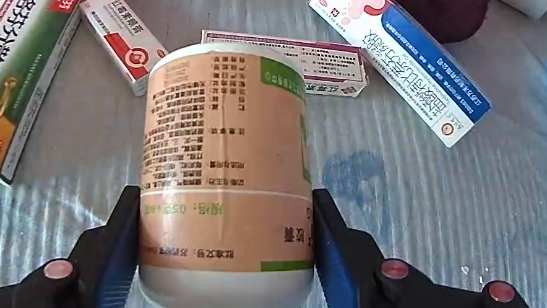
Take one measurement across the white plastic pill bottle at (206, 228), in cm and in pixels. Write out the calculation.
Actual span ≈ 4.6 cm
Opposite edges: (140, 228), (312, 228)
Apparent span = 312 - 140 = 172 px
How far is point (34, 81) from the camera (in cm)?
19.5
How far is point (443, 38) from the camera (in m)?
0.237
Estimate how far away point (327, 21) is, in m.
0.257
